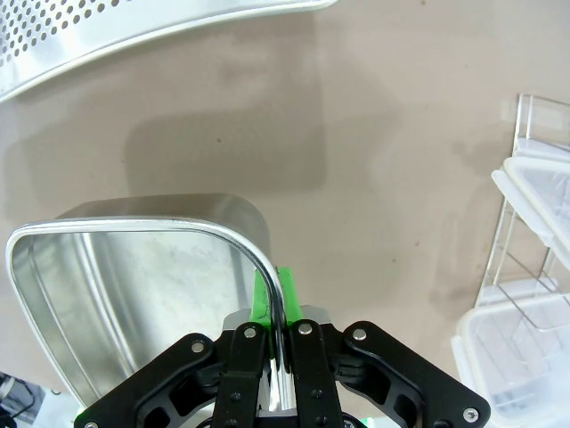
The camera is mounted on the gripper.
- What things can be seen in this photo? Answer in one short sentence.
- There is a metal container, part of a metal item with holes, a wire rack with clear plastic items, and a black gripper.
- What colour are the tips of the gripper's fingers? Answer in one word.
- Green
- What depth does the camera see the tray at pixel (117, 27) at?
- The depth of the tray at pixel (117, 27) is 20.3 cm.
- depth of point (329, 110)
- From where the picture was taken, point (329, 110) is about 23.5 cm away.
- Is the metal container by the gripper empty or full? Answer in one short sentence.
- The part of it that can be seen looks empty.
